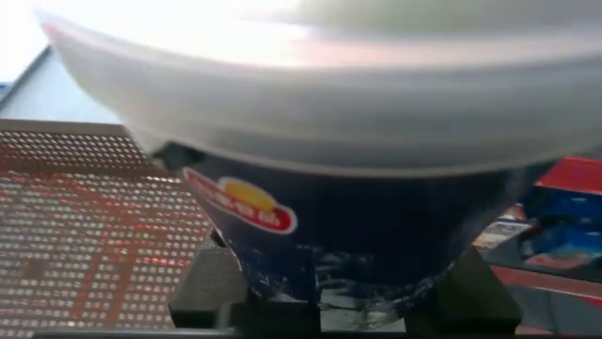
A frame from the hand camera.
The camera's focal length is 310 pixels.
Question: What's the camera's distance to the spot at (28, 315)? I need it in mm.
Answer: 369 millimetres

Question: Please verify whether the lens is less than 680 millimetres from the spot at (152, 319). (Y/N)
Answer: Y

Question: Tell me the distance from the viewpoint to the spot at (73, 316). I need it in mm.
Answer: 372 millimetres

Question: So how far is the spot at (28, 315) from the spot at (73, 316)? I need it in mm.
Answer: 52 millimetres

